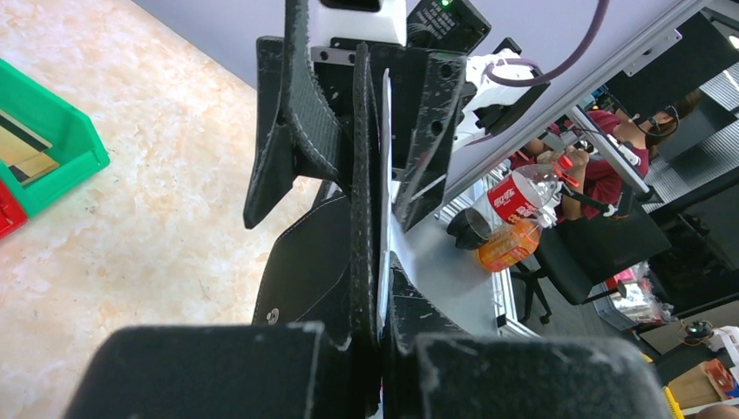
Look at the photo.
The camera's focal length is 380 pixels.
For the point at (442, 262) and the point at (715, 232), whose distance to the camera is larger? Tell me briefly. The point at (715, 232), by depth.
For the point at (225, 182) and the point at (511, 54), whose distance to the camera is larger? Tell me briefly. The point at (225, 182), by depth.
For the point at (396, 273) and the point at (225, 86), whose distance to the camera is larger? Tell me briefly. The point at (225, 86), by depth.
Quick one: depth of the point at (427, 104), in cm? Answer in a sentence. Its depth is about 22.2 cm.
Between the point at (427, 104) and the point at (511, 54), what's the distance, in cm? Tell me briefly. About 36.8 cm, straight-line.
